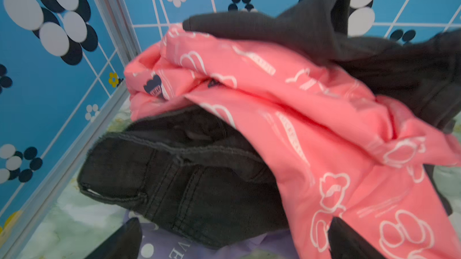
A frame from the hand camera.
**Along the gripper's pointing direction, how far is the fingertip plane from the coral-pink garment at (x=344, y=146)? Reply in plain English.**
It's 1.9 inches.

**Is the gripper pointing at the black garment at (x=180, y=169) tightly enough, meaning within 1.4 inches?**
no

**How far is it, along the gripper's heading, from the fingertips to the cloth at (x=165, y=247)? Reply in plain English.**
1.7 inches along the approach axis.

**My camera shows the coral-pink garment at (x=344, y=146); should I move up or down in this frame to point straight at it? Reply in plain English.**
Up from the camera's view.

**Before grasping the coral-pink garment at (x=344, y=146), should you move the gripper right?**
yes

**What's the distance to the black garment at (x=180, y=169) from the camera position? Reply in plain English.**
Maybe 7.5 inches.

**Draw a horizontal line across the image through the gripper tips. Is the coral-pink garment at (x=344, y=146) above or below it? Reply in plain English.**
The coral-pink garment at (x=344, y=146) appears above the gripper tips in the image.

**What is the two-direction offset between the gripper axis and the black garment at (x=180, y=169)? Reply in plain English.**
The gripper should go 1.9 inches left and 1.6 inches down.

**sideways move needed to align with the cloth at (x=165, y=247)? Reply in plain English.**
2.2 inches left or so.

